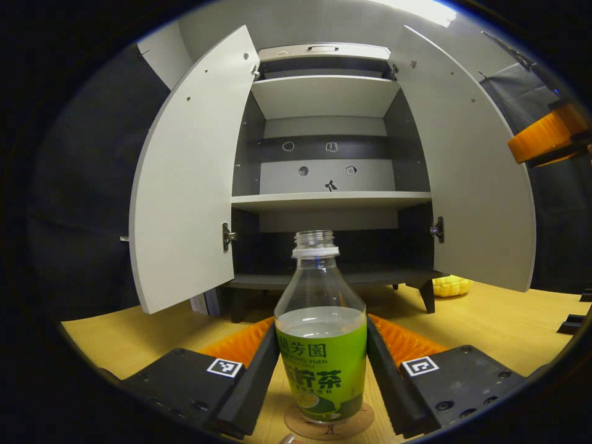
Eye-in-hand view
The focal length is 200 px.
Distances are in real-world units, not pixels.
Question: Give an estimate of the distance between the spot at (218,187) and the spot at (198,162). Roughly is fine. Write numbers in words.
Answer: eighty-five millimetres

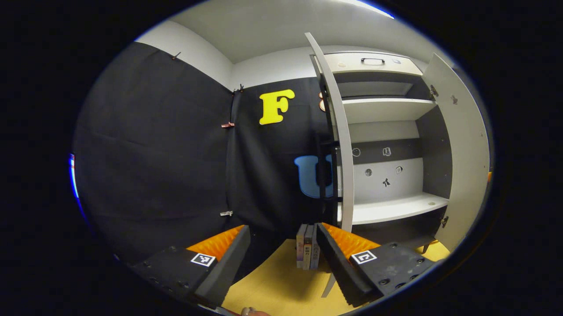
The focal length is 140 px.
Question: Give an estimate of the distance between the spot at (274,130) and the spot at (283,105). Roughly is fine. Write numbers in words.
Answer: two hundred thirty-seven millimetres

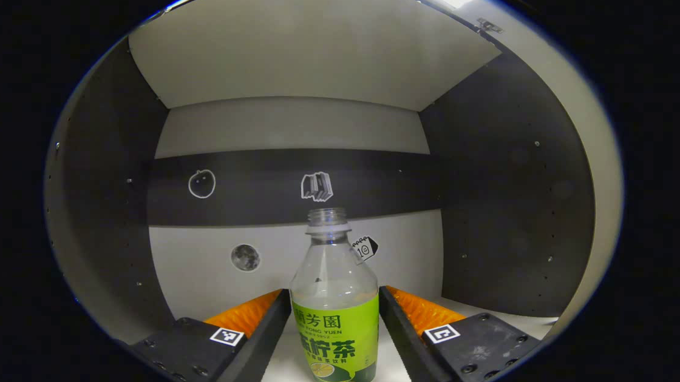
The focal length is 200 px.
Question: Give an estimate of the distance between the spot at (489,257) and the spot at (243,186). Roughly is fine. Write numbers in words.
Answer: three hundred seventy-one millimetres

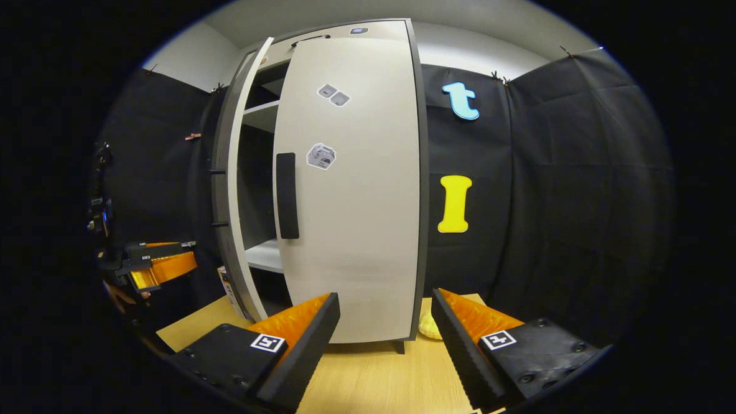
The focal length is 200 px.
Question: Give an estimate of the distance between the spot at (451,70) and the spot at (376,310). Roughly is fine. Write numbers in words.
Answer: one thousand three hundred seventy-nine millimetres

